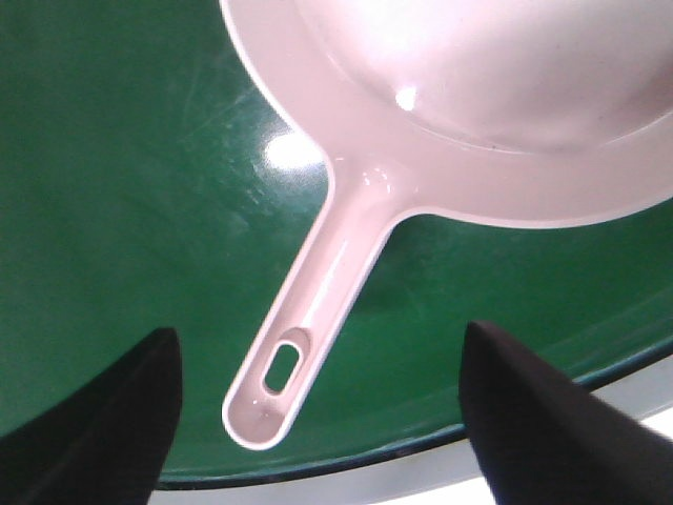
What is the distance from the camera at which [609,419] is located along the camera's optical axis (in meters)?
0.081

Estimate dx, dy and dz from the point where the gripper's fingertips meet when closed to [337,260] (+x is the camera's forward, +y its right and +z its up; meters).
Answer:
(0.089, 0.006, 0.017)

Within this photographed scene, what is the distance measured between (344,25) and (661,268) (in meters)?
0.185

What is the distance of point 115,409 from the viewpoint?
8.7 cm

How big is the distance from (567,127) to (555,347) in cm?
11.4

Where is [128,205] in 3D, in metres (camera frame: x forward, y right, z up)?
(0.329, -0.122, 0.015)

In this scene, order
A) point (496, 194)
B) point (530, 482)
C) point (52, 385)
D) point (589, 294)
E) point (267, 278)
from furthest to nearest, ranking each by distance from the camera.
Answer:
point (52, 385) → point (267, 278) → point (589, 294) → point (496, 194) → point (530, 482)

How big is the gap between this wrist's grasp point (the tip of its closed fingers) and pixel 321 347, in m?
0.093

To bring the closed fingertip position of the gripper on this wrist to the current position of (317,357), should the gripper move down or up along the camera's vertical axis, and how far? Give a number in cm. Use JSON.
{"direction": "down", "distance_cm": 2.2}

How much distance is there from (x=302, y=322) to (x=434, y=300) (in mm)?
96

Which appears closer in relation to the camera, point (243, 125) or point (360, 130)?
point (360, 130)

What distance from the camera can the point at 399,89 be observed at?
0.806 feet

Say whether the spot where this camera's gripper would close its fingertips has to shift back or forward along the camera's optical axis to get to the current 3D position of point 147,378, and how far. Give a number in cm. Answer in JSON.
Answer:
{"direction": "back", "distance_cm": 2.1}

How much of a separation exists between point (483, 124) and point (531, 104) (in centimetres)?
2.2

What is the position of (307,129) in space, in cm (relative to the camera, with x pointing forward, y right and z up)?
(20.4, -0.6, 3.9)

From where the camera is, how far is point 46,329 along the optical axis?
39.6 cm

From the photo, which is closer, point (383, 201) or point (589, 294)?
point (383, 201)

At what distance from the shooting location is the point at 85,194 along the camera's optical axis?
0.337 meters

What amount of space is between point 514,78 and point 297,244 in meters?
0.142

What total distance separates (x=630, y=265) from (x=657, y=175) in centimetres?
7.9

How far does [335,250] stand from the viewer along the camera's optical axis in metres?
0.209

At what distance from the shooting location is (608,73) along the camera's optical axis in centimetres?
21.7

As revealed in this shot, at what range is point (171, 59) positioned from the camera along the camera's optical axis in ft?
0.929

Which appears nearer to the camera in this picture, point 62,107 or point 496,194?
point 496,194

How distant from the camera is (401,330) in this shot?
29.5 cm

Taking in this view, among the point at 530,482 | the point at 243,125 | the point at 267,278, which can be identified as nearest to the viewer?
the point at 530,482

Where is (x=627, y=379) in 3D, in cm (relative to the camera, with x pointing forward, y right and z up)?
(24.5, 14.4, -7.1)
